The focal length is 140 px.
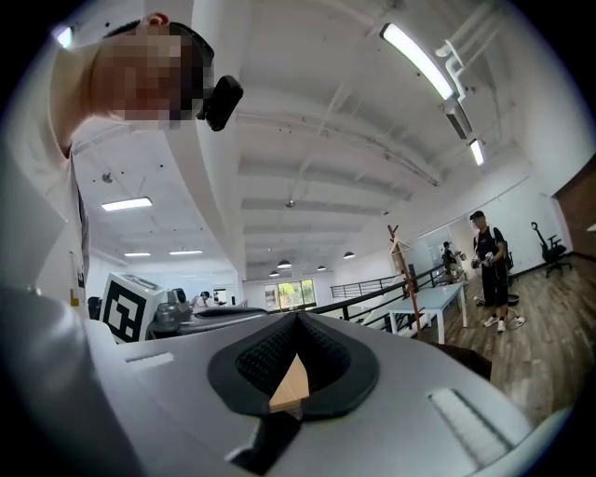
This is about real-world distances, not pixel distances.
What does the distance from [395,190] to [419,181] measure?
2.838ft

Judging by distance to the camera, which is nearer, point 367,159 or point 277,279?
point 367,159

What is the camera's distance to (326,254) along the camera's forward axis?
7470 mm

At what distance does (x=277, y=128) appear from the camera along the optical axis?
1731 millimetres

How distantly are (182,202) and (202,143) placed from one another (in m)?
3.312

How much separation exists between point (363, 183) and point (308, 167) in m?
1.802

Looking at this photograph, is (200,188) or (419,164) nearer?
(200,188)

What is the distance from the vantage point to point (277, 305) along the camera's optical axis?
632.4 centimetres

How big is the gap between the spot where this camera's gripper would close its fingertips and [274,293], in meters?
6.894

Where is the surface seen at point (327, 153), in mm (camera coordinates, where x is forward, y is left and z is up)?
(2468, -608, 1739)

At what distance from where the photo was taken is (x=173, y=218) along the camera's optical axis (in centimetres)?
348.1

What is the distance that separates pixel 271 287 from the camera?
654.9 cm

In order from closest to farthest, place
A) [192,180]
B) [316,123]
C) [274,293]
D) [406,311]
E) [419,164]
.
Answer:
[192,180], [406,311], [316,123], [419,164], [274,293]

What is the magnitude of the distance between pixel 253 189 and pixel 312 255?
503.8 centimetres

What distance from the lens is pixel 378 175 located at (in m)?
3.272

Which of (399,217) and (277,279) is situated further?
(277,279)

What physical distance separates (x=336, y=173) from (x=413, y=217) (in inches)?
151.35

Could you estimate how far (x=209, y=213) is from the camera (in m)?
1.444

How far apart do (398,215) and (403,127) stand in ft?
13.201

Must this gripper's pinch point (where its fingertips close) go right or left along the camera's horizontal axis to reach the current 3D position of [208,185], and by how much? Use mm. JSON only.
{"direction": "left", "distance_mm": 757}

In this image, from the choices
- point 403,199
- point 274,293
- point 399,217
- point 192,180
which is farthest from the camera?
point 274,293

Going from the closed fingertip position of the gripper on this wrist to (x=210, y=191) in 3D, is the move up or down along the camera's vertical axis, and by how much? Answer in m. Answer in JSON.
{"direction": "up", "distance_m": 0.511}

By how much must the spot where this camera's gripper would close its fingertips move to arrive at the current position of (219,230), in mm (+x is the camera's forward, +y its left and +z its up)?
(1744, 1085, 212)

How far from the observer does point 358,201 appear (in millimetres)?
4530

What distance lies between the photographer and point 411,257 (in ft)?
16.256

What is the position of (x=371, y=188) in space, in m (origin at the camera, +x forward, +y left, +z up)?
(3.644, -2.153, 1.533)

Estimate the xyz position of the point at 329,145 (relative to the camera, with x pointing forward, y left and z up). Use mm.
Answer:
(2289, -610, 1785)
